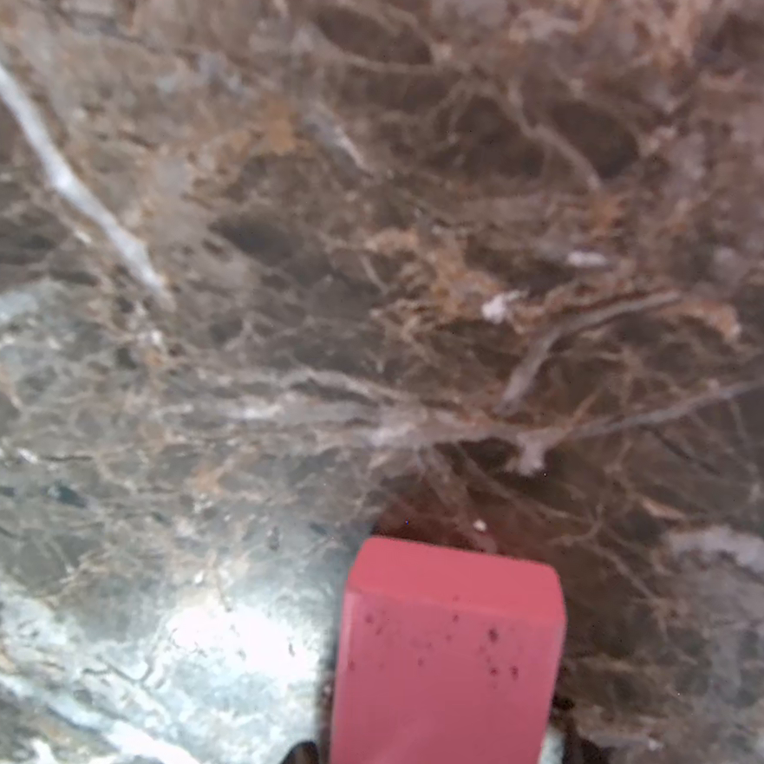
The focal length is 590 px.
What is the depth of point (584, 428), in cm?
8.1
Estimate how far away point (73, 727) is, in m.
0.101
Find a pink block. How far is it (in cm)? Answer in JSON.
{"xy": [453, 621], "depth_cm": 7.3}
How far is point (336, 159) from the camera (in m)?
0.074
